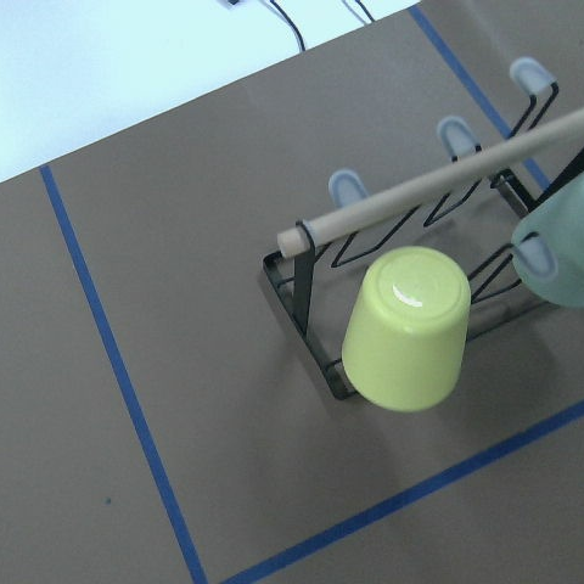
pixel of the green cup - (x=580, y=250)
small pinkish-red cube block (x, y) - Small pinkish-red cube block not visible
pixel of the yellow-green cup - (x=406, y=329)
rack position in the image - (x=307, y=304)
